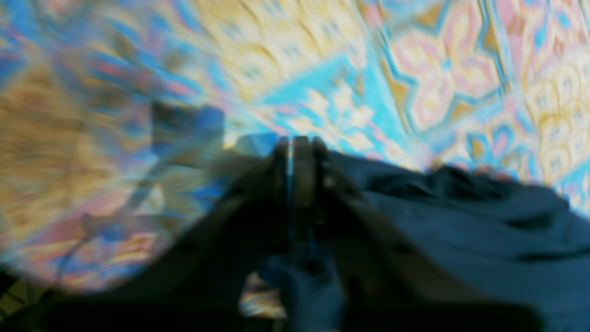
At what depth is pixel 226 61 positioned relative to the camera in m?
0.156

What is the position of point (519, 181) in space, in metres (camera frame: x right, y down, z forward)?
(0.168, 0.010, 0.189)

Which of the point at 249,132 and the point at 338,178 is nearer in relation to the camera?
the point at 338,178

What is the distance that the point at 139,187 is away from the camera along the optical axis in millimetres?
165

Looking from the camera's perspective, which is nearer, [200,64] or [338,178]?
[338,178]

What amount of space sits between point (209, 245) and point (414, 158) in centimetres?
15.6

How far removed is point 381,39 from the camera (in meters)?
0.161

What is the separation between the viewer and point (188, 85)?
0.156 m

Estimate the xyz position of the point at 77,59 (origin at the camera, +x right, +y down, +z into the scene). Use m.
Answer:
(-0.135, -0.066, 0.149)

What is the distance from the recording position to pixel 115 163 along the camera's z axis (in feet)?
0.529

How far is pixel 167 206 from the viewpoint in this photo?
169 mm

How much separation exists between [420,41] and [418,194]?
101 mm

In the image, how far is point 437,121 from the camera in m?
0.175

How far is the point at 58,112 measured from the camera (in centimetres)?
15.4

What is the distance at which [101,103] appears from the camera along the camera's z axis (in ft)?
0.507

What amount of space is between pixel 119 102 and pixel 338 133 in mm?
141

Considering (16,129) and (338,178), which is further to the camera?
(16,129)

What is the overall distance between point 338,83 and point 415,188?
3.42 inches

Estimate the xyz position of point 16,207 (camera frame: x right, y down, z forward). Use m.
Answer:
(-0.188, 0.026, 0.163)

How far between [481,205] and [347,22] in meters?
0.151

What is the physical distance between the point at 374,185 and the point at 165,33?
0.161m
